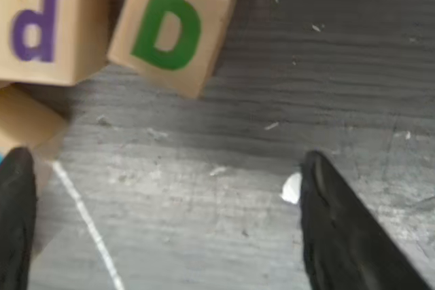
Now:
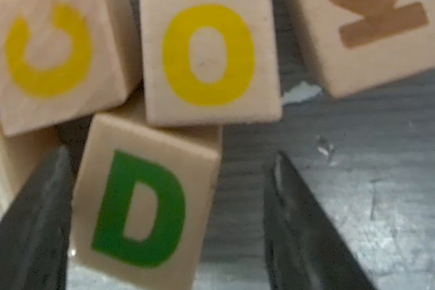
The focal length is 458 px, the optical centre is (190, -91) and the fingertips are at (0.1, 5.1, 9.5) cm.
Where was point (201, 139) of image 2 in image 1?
out of view
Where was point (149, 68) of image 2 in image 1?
out of view
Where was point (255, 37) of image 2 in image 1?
out of view
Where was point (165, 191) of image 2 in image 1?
[187, 19]
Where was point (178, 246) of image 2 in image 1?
[193, 58]
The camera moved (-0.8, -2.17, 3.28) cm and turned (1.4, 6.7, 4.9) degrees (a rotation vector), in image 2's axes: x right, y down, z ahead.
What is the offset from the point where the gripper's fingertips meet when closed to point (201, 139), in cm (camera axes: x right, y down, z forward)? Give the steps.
Match in image 1: out of view, so can't triangulate
Estimated depth ≈ 9.9 cm
Right of the camera ≈ 0.3 cm
Down from the camera ≈ 4.7 cm
Offset = (right, down, depth) − fingertips = (0.3, 4.7, 9.9) − (0.1, 5.1, 9.5) = (0.2, -0.4, 0.4) cm
Between the fingers? maybe
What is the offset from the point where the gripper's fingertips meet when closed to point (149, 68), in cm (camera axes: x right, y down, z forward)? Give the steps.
Match in image 1: out of view, so can't triangulate
Estimated depth ≈ 9.8 cm
Right of the camera ≈ -0.9 cm
Down from the camera ≈ 3.2 cm
Offset = (right, down, depth) − fingertips = (-0.9, 3.2, 9.8) − (0.1, 5.1, 9.5) = (-1.0, -1.9, 0.3) cm
Between the fingers? maybe
